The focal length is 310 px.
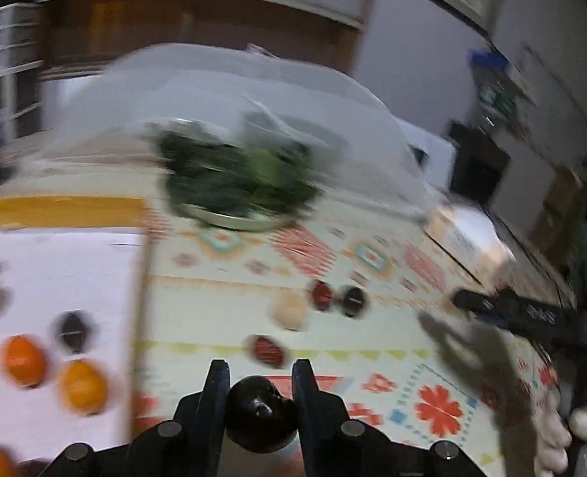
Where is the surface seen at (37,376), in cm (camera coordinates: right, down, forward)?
(-15.8, 7.9, 12.9)

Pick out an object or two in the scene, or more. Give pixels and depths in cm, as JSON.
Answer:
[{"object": "yellow tray", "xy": [10, 207], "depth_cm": 22.2}, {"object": "dark fruit", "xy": [260, 421], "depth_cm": 8.9}]

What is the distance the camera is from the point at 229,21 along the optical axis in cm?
118.4

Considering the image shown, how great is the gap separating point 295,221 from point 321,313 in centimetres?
15.8

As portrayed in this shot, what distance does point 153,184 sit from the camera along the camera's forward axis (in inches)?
15.33

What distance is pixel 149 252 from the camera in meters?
0.277

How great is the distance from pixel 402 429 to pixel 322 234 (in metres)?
0.254

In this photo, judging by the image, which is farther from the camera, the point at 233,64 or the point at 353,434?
the point at 233,64

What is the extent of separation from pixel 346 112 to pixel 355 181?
0.440 feet

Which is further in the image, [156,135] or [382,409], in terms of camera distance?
[156,135]

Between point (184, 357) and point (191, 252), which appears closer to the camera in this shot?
point (184, 357)

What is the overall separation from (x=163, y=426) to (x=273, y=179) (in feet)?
1.031

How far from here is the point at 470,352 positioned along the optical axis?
0.293 metres

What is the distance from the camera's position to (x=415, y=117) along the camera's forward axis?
60.06 inches

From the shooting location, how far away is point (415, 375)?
244mm

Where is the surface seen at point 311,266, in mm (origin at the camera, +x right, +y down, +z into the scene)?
(19, 30, 332)

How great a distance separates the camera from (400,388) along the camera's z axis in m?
0.228

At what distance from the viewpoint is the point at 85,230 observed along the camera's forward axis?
10.46 inches
